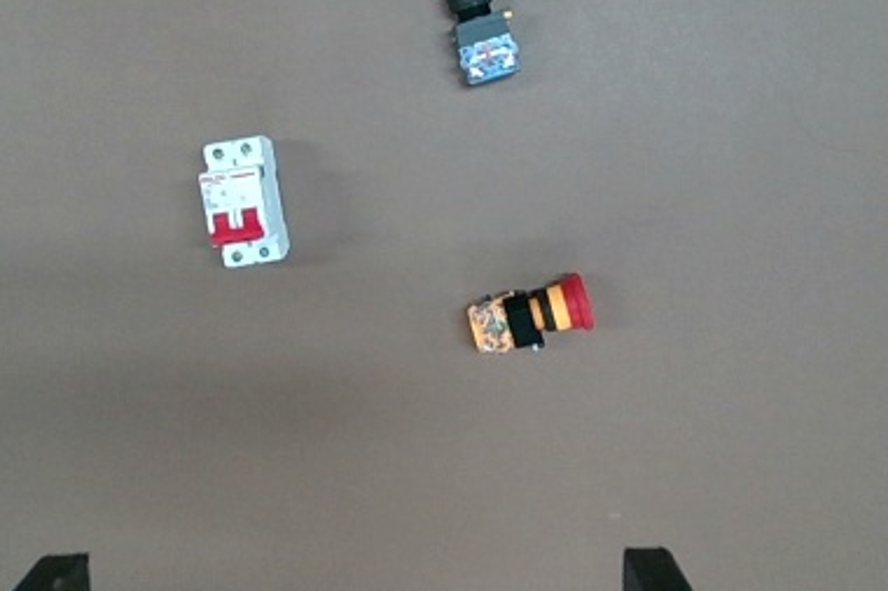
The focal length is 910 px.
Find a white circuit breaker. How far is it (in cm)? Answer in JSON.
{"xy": [241, 197], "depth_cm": 53.5}
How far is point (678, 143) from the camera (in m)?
0.591
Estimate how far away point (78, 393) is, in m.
0.618
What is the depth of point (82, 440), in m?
0.622
